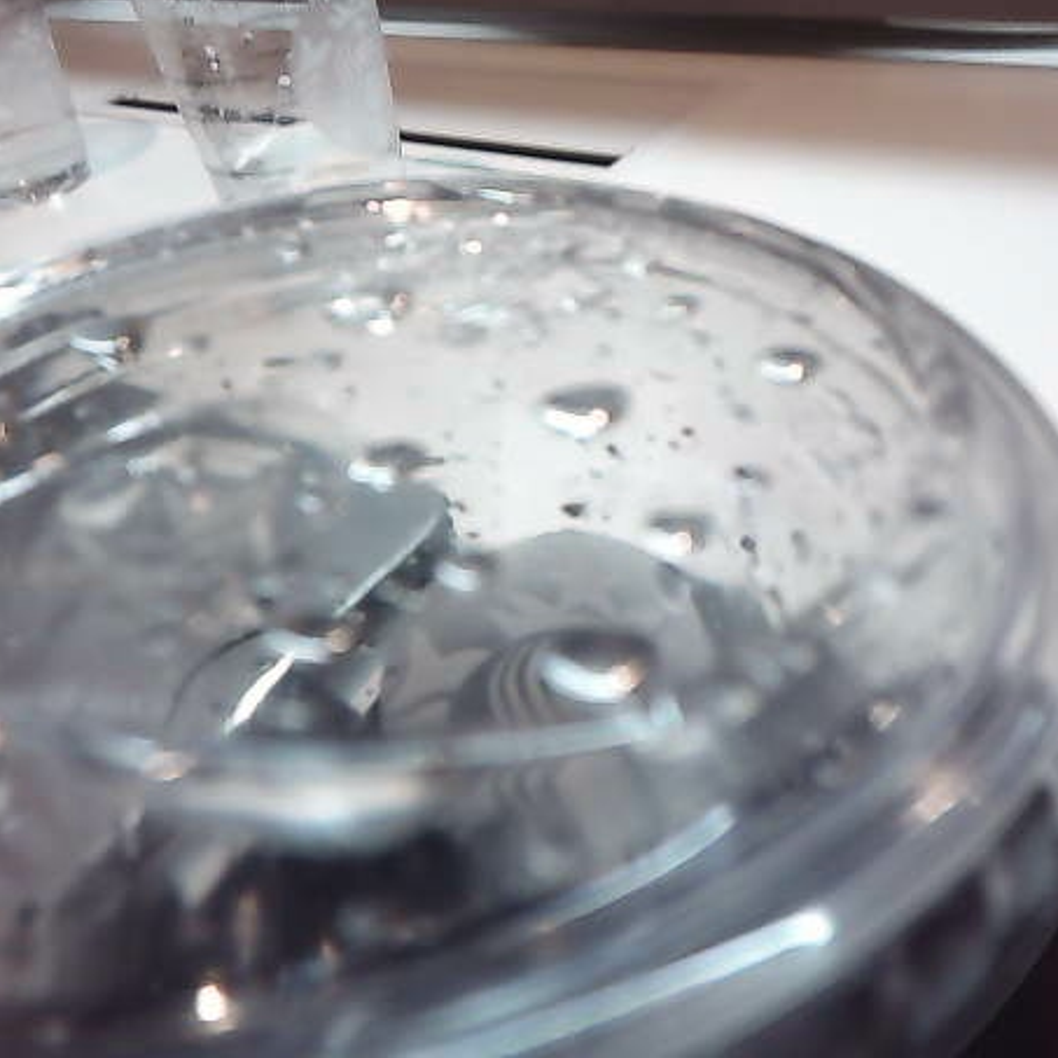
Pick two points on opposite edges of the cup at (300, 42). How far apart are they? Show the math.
Physical size ≈ 7.3 cm
Edges: (161, 70), (378, 27)
Apparent size = sqrt((378 - 161)^2 + (70 - 27)^2) = 221 px
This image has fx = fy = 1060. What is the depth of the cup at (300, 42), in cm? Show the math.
Distance from the camera = focal length * physical size / apparent size = 1060 * 7.3 / 221 = 35.0 cm
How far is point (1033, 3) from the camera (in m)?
0.432
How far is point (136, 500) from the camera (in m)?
0.288
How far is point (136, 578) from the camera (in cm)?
26.6
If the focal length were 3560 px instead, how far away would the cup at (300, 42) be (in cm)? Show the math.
Distance from the camera = focal length * physical size / apparent size = 3560 * 7.3 / 221 = 117.6 cm
